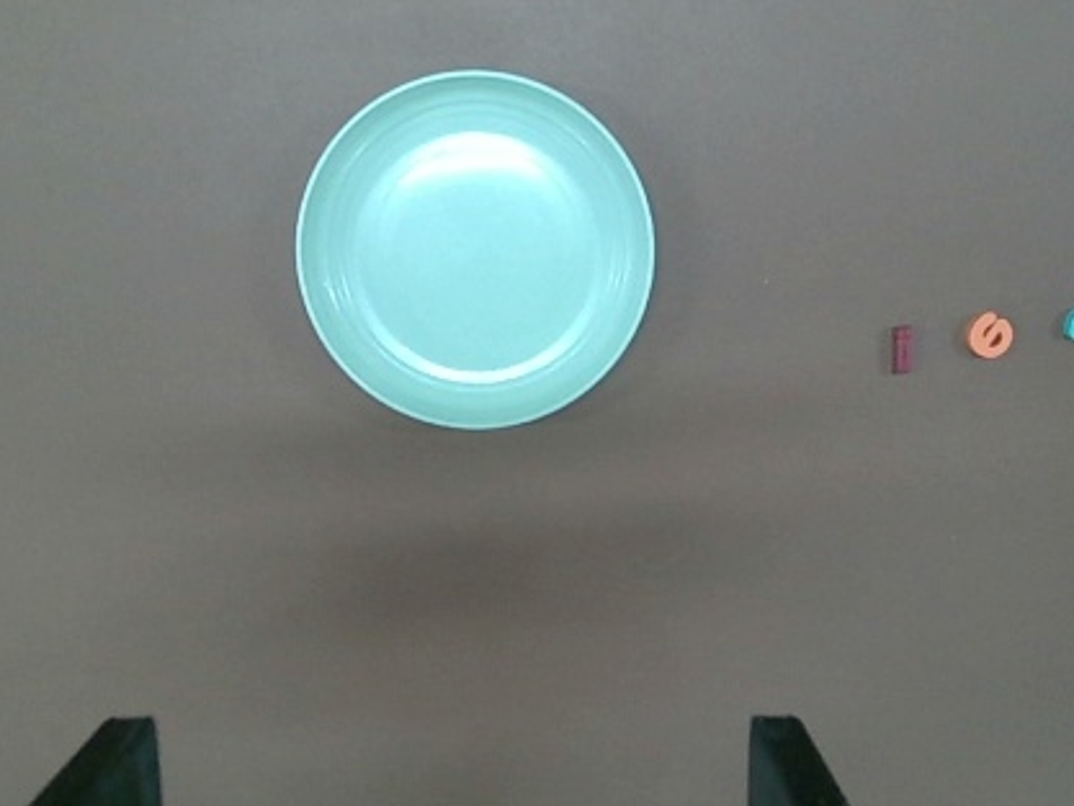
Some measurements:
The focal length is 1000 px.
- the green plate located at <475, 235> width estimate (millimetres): 197
